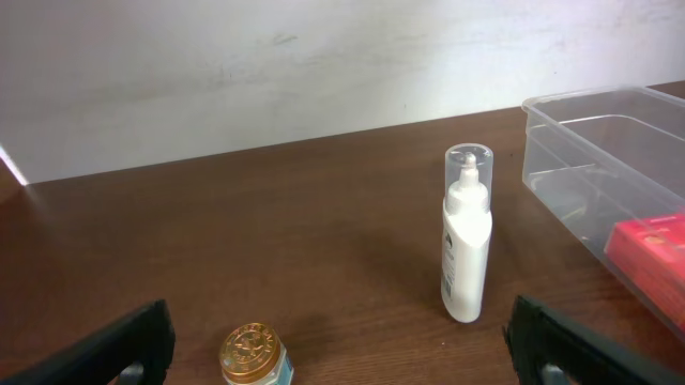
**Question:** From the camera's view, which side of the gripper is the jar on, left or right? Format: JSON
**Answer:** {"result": "left"}

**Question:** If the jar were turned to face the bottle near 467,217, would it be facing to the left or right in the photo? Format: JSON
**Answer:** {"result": "right"}

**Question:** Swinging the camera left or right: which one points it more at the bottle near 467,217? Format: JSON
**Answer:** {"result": "right"}

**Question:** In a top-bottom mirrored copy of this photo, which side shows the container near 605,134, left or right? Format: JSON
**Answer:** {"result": "right"}

